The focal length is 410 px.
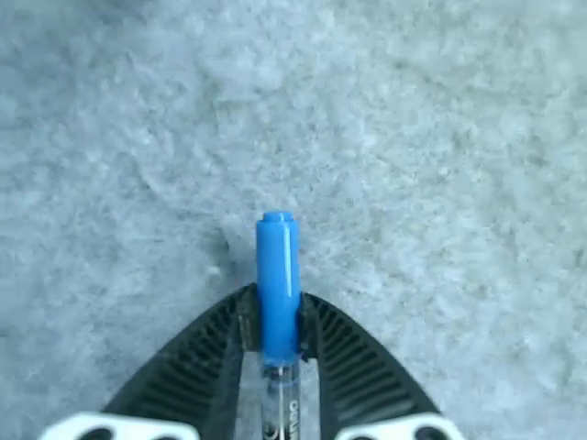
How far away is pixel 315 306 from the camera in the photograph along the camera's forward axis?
0.12 metres

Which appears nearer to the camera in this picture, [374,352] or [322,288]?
[374,352]

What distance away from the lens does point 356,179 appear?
135 mm

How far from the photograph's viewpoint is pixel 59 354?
0.12 metres

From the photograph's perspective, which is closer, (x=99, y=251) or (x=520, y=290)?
(x=99, y=251)

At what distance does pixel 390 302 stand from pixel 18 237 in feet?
0.38

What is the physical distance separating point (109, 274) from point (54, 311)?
19mm

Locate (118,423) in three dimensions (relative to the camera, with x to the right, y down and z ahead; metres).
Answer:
(-0.032, 0.035, 0.071)

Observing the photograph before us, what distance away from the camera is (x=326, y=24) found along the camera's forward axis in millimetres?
130

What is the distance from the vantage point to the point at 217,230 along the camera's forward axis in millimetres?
129

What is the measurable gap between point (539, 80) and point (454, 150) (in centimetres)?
3.9

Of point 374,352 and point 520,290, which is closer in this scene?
point 374,352

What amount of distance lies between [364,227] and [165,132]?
0.07 meters

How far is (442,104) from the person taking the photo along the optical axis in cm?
13.7

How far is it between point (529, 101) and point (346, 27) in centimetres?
6.8

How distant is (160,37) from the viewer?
0.407 ft

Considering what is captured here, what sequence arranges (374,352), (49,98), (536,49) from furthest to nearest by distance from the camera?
(536,49), (49,98), (374,352)

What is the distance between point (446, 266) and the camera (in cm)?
14.1

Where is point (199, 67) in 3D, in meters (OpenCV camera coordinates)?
(-0.032, -0.047, 0.126)

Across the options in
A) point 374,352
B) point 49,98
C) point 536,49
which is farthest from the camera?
point 536,49

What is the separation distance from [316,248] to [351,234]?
12mm

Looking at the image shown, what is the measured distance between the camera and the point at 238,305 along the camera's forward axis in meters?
0.11

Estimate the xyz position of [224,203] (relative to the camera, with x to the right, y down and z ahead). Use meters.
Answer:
(-0.025, -0.005, 0.129)
